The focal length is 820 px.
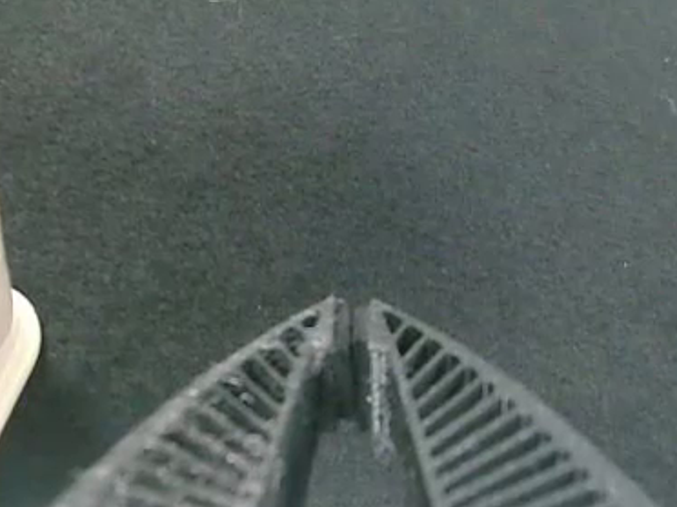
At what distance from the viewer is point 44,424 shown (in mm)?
209

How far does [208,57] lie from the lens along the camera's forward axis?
0.29 meters

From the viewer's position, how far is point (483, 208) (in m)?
0.27

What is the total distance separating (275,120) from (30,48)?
83mm

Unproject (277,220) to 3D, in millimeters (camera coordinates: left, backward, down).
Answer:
(18, -254, -10)

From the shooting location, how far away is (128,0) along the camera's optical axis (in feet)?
0.98

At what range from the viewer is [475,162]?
283 mm

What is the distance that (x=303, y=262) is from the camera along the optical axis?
247mm

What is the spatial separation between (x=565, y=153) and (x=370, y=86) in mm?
75

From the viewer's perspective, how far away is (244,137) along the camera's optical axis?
27.0 centimetres

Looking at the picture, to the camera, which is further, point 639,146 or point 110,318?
point 639,146

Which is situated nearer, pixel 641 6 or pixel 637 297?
pixel 637 297

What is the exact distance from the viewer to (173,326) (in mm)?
228

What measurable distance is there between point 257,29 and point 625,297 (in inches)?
6.31

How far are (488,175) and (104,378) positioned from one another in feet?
0.46

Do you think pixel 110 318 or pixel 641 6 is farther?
pixel 641 6

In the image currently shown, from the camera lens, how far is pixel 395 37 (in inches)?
12.37

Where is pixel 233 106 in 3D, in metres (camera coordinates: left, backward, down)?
(0.035, -0.278, -0.049)

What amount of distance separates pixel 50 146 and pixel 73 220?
29 mm

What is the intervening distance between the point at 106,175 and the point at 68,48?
0.06 meters

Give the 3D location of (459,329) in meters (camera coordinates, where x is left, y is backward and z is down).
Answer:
(-0.035, -0.242, 0.022)
